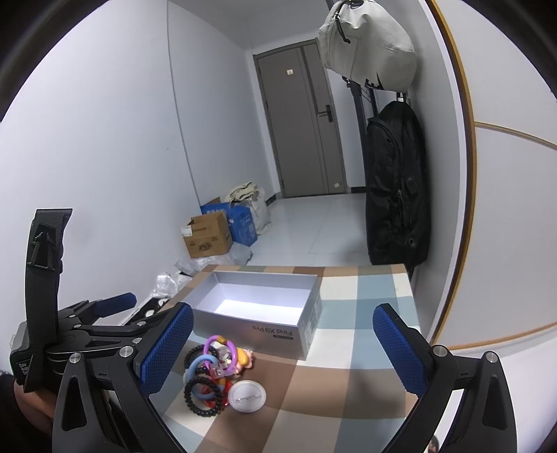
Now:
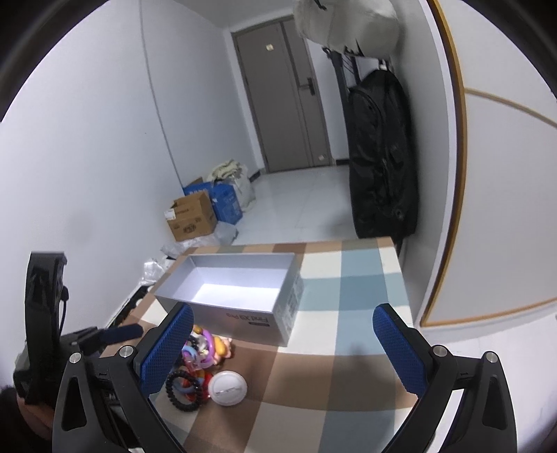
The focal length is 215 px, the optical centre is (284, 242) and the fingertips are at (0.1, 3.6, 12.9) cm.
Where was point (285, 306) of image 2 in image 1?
[307, 322]
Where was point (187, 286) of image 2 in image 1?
[209, 300]
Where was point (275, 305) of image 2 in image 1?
[300, 320]
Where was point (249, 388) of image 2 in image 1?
[268, 396]
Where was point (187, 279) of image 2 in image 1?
[210, 294]
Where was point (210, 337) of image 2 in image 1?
[234, 348]
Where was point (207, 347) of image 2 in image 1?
[230, 357]
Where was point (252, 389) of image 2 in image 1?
[271, 398]
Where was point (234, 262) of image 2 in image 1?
[257, 280]
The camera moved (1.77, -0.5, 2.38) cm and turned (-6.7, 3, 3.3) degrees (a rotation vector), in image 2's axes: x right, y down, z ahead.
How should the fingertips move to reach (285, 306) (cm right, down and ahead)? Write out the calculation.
In image 1: (307, 322)
Lens distortion: too large to triangulate
Depth by eye ~ 22.6 cm
Right of the camera ~ 0.2 cm
Down from the camera ~ 7.0 cm
From the fingertips = (right, down, depth) - fingertips = (0.2, 7.0, 22.6) - (0.1, 3.6, 12.9) = (0.1, 3.4, 9.7) cm
Between the fingers? no
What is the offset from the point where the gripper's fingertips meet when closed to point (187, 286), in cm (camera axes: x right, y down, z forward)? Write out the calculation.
In image 1: (209, 300)
Lens distortion: too large to triangulate
Depth by eye ~ 31.6 cm
Right of the camera ~ -15.7 cm
Down from the camera ~ 7.2 cm
From the fingertips = (right, down, depth) - fingertips = (-15.7, 7.2, 31.6) - (0.1, 3.6, 12.9) = (-15.8, 3.6, 18.7) cm
Between the fingers? no
